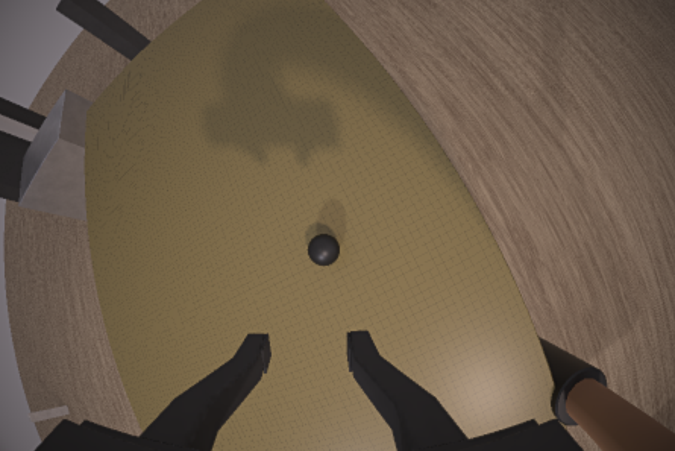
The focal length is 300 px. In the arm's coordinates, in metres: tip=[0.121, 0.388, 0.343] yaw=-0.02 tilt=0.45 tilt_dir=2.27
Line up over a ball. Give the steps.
Ball: pixel (323, 249)
Going straight down, the gripper lands at: (381, 298)
Error right in the picture ≈ -0.063 m
Error up in the picture ≈ 0.065 m
Picture right, in the arm's axes = (cos(yaw), sin(yaw)) = (cos(-0.02), sin(-0.02)) = (1.000, -0.020)
Picture up, in the arm's axes = (-sin(yaw), cos(yaw)) = (0.020, 1.000)
Move = error right × picture right + error up × picture up = -0.063 × (1.000, -0.020) + 0.065 × (0.020, 1.000) = (-0.062, 0.066) m
Target = tip + move = (0.121, 0.388) + (-0.062, 0.066) = (0.059, 0.454) m
Length of the move = √((-0.062)² + 0.066²) = 0.091 m
Lined up before moving (within 0.02 m)? 0.091 ≥ 0.02, so no
